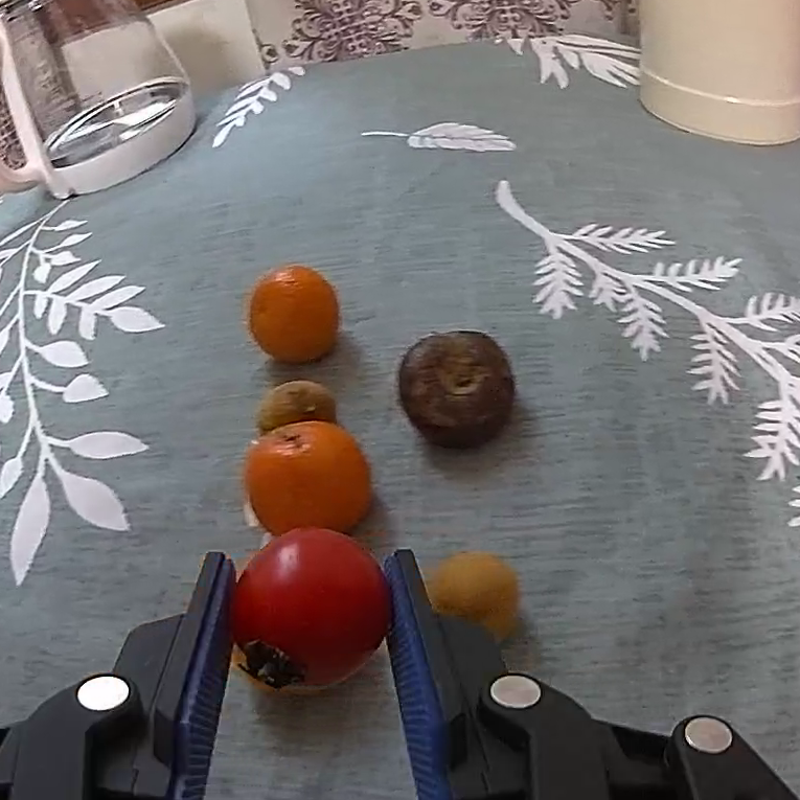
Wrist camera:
Input: If the gripper drifted off the passion fruit at (x=457, y=387) and ended up over the small fruit at (x=297, y=405), which way did it drift, right or left? Return JSON.
Output: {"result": "left"}
Input: A hand sweeping in sideways from the right side of the frame would come level with which one first, the small fruit at (x=297, y=405) or the passion fruit at (x=457, y=387)? Return JSON.
Output: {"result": "the passion fruit"}
